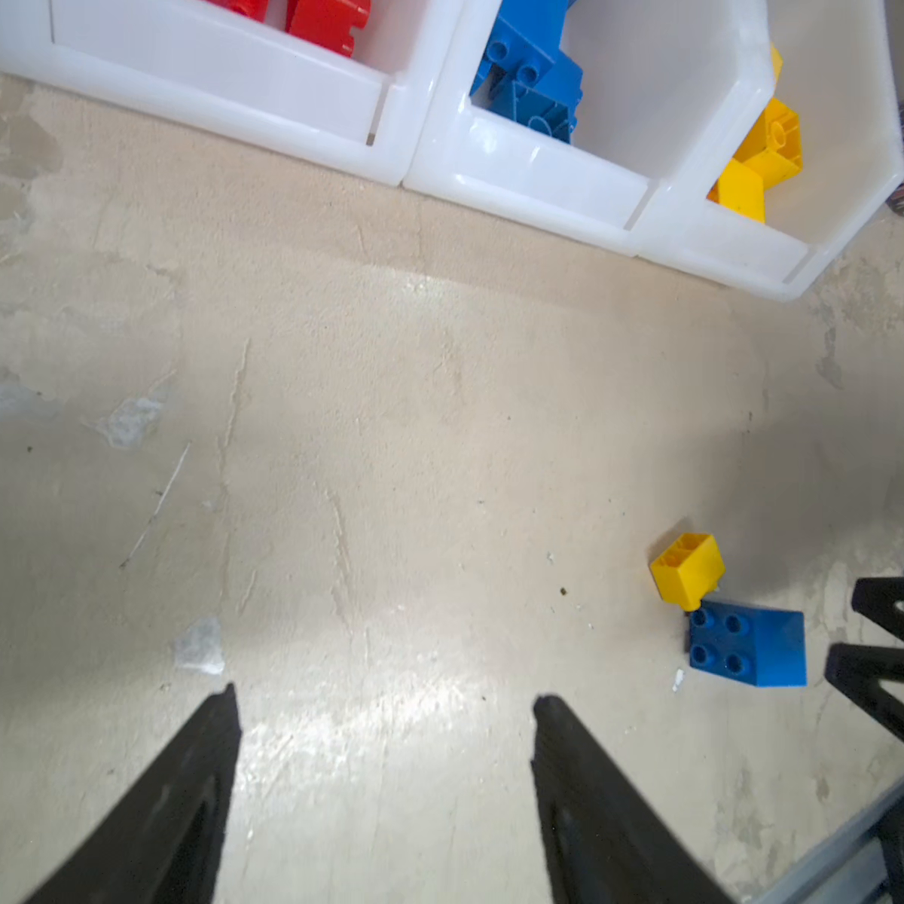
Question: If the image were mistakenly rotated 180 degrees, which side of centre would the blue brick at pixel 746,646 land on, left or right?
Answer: Left.

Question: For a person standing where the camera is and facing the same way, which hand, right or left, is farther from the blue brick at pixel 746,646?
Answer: Left.

